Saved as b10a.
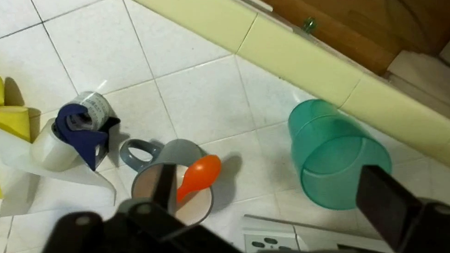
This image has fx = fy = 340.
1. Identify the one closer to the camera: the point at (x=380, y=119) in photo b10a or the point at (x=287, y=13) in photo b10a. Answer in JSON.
{"value": "point at (x=380, y=119) in photo b10a"}
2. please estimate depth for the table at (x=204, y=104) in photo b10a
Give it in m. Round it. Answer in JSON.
{"value_m": 0.46}
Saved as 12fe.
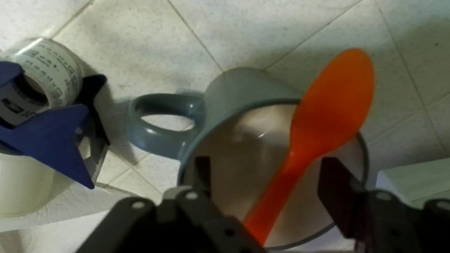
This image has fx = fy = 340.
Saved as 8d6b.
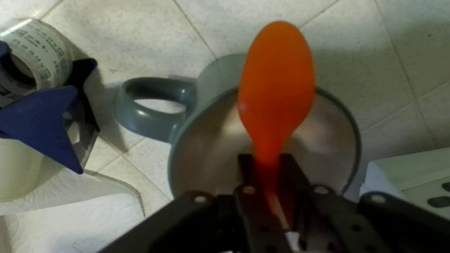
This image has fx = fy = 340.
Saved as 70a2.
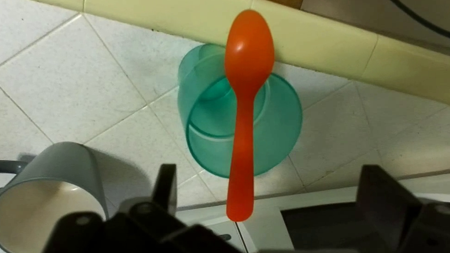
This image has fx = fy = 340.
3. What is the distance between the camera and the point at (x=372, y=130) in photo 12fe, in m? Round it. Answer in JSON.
{"value_m": 0.29}
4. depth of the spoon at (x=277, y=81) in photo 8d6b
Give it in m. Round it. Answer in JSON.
{"value_m": 0.15}
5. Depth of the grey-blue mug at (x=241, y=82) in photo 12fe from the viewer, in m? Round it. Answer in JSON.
{"value_m": 0.20}
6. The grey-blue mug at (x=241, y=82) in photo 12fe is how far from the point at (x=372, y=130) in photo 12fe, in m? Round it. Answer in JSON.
{"value_m": 0.15}
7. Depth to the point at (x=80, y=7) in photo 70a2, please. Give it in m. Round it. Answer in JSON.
{"value_m": 0.31}
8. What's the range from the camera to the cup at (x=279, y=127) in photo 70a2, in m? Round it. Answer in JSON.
{"value_m": 0.28}
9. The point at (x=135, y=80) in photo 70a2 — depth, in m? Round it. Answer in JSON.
{"value_m": 0.35}
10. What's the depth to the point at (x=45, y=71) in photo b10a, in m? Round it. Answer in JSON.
{"value_m": 0.44}
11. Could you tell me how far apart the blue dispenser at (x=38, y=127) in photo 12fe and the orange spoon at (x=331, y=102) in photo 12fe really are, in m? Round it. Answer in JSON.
{"value_m": 0.16}
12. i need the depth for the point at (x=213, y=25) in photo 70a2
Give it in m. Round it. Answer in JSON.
{"value_m": 0.34}
